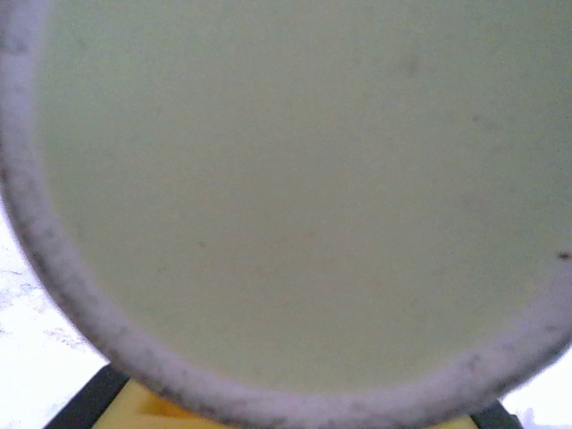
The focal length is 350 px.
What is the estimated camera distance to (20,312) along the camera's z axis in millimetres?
286

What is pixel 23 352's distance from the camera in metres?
0.288

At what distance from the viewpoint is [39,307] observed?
0.303 m

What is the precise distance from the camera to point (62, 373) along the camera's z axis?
32.2 cm

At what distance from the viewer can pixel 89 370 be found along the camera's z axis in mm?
354

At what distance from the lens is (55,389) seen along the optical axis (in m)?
0.315

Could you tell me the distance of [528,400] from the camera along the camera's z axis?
1.639 ft

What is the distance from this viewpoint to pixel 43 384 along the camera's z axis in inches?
11.95

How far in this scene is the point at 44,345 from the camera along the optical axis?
30.6 cm
